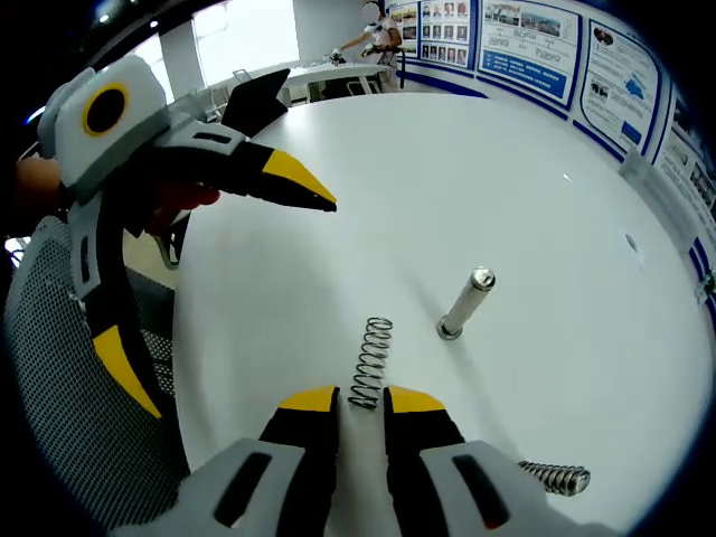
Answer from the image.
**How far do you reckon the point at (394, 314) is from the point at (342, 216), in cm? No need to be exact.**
10 centimeters.

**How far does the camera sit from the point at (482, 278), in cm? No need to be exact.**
9 centimeters.

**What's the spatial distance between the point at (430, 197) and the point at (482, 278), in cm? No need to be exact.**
15 centimeters.

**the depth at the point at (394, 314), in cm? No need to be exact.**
15 centimeters.

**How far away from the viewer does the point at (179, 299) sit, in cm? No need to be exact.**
16 centimeters.

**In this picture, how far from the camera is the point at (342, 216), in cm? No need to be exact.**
21 centimeters.

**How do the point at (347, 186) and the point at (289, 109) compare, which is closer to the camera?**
The point at (347, 186).

